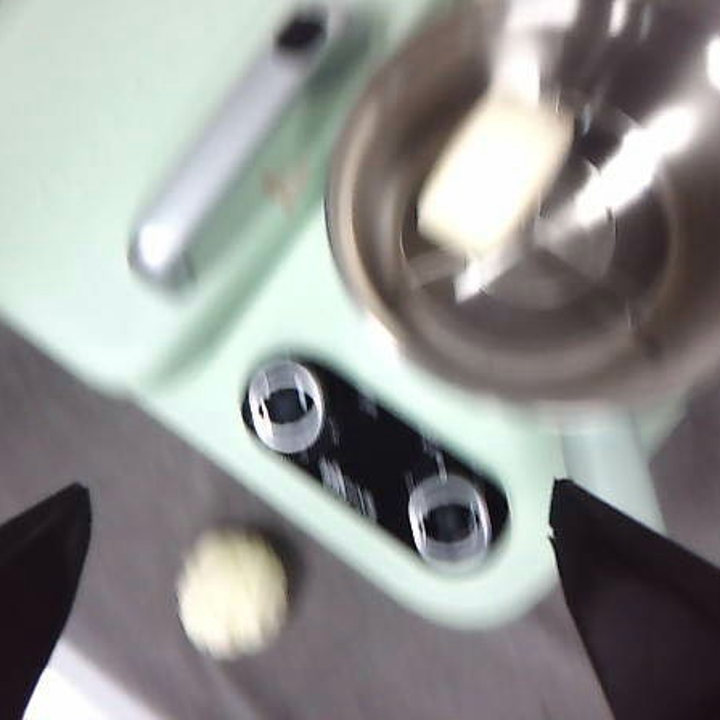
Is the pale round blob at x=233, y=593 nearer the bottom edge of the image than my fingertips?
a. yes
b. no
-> a
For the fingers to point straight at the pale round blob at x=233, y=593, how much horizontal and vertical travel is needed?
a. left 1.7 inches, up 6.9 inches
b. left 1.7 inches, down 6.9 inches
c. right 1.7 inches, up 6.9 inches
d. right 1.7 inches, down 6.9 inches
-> b
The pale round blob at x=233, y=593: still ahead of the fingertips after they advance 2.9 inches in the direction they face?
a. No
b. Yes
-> b
